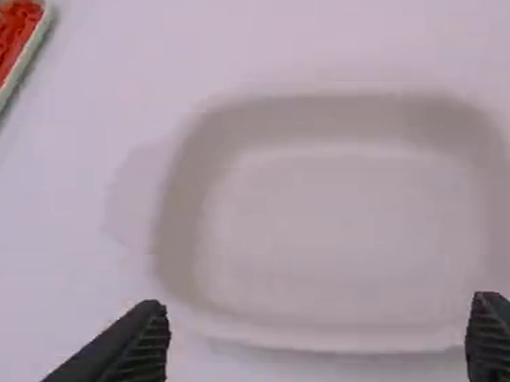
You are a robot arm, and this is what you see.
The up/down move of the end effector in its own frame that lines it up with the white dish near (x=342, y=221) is 4.1 inches down.
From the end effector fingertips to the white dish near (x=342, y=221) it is 8.1 inches.
